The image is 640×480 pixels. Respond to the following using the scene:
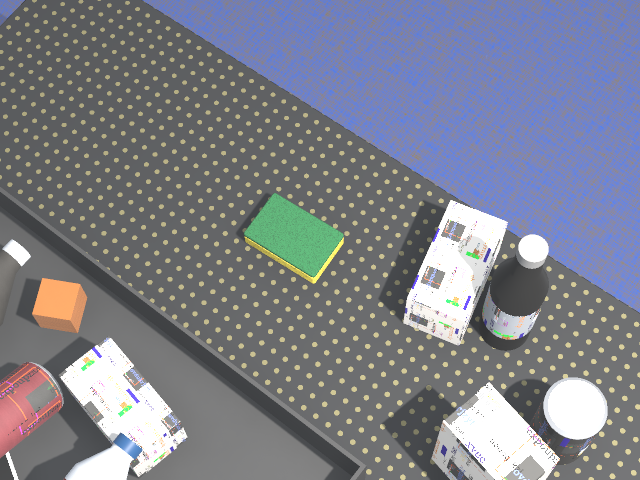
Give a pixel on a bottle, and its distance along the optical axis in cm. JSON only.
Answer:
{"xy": [515, 296], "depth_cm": 128.7}

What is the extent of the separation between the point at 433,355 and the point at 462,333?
5.5 centimetres

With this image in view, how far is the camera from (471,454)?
1.221 m

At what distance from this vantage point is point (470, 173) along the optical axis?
101.27 inches

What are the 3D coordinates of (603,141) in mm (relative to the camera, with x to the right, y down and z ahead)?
(595, -207, 2598)

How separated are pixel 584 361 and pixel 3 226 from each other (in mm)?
707

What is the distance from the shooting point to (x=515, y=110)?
8.630 feet

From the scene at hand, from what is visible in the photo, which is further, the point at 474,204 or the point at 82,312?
the point at 474,204

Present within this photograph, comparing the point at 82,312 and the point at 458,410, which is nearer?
the point at 458,410

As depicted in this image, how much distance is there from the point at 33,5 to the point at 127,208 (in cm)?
32.6

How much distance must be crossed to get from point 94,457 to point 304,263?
1.108ft

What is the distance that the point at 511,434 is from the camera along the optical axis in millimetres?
1225

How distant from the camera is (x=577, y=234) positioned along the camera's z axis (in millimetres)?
2514

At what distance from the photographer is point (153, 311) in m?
1.383

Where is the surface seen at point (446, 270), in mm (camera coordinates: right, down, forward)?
(141, 34, 1377)

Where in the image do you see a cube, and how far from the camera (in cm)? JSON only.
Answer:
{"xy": [59, 305], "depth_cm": 140.3}

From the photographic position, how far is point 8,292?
1.408 metres

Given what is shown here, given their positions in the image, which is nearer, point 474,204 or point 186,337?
point 186,337

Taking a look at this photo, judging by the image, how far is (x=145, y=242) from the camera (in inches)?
58.47
